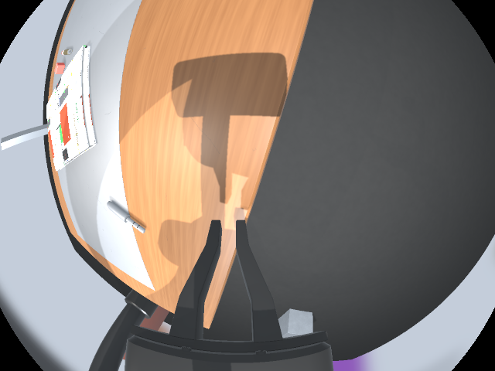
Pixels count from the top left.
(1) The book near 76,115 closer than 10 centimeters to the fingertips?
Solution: no
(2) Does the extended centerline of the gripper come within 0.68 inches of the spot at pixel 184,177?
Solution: no
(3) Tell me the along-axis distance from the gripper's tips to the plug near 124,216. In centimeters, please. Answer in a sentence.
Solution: Moving straight along its axis, the tool tip reaches the level of the plug near 124,216 after 3 centimeters.
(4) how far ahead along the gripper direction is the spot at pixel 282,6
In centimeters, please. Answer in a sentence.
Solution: Ignoring sideways offset, the spot at pixel 282,6 is ahead of the fingertips along the gripper's pointing direction by 6 centimeters.
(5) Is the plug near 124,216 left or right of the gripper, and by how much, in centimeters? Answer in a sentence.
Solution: The sideways correction needed to align the end effector with the plug near 124,216 is 14 centimeters left.
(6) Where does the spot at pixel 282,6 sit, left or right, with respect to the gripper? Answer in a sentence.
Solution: Compared with the jaws, the spot at pixel 282,6 is off to the right.
